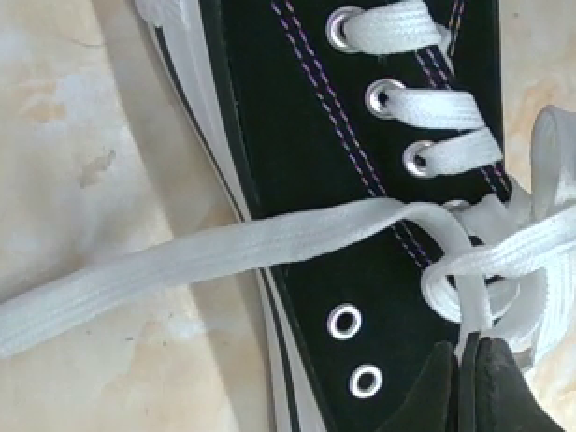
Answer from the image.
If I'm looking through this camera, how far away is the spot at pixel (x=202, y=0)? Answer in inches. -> About 6.6 inches from the camera.
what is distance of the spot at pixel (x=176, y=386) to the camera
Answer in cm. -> It's about 20.9 centimeters away.
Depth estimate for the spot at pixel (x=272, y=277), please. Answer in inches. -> About 7.7 inches from the camera.
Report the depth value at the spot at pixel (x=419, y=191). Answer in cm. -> 18.3 centimeters, roughly.
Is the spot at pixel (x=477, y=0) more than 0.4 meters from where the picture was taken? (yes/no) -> No
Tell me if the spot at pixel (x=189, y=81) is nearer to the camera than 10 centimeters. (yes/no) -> No
